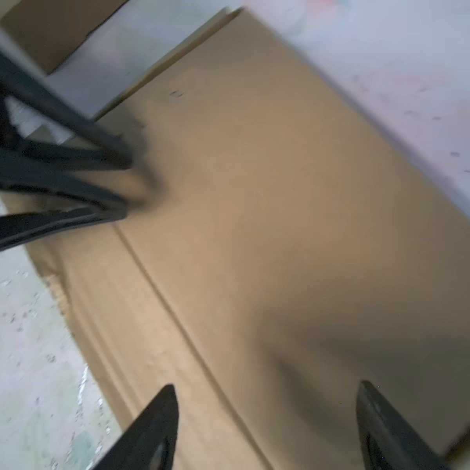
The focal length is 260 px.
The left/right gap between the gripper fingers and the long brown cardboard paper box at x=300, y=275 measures 0.9 inches to the right.
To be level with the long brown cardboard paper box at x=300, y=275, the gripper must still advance 2.5 inches.
